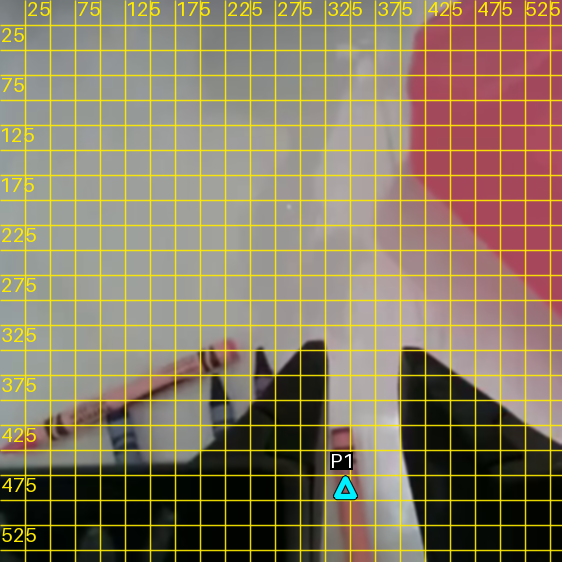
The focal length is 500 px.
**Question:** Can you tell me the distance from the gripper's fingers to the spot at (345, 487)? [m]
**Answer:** around 0.091 m

